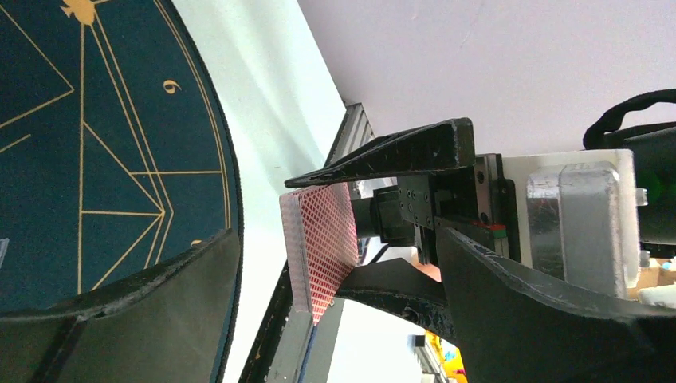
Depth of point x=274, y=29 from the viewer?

48.3 cm

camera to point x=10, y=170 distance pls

19.1 cm

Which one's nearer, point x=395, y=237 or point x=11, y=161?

point x=11, y=161

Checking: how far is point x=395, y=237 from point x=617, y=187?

38.9 cm

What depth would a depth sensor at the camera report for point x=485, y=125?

72.4 cm

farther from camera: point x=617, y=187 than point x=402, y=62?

no

